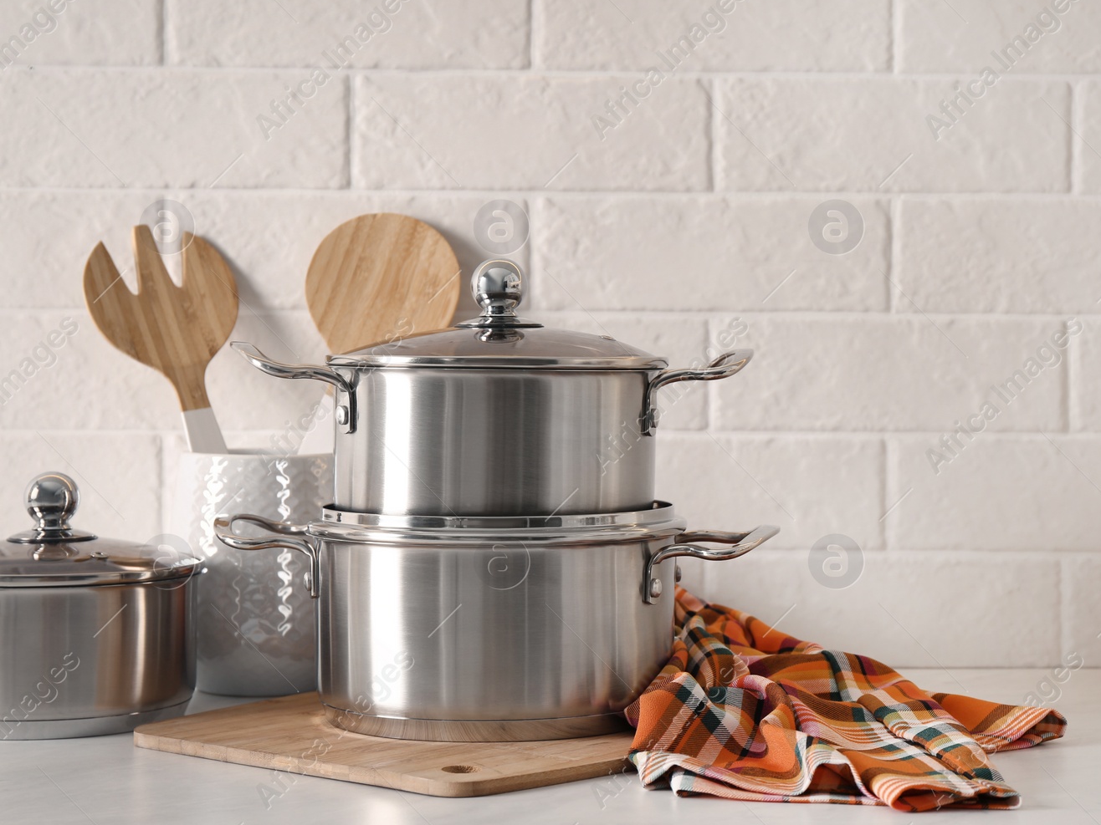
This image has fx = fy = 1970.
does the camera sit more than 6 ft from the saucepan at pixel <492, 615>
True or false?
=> False.
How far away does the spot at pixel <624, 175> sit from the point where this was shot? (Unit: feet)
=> 4.6 ft.
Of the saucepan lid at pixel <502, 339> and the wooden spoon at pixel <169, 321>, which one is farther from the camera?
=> The wooden spoon.
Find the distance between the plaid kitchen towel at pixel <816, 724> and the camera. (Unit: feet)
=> 3.6 ft.
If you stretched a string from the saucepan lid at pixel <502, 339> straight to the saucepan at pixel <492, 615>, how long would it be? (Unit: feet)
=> 0.5 ft.
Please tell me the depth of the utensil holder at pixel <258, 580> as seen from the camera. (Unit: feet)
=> 4.1 ft.
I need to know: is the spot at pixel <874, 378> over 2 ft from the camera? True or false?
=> True.
